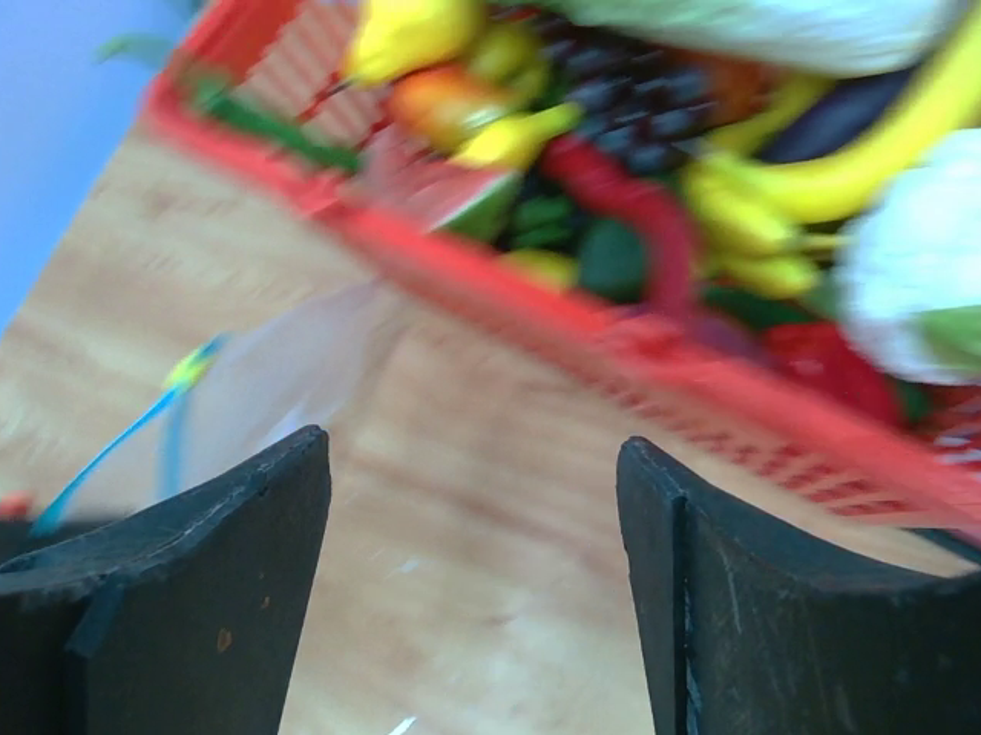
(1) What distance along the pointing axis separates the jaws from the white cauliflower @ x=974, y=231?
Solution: 13.1cm
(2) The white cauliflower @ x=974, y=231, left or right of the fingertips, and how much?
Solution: 20.1cm right
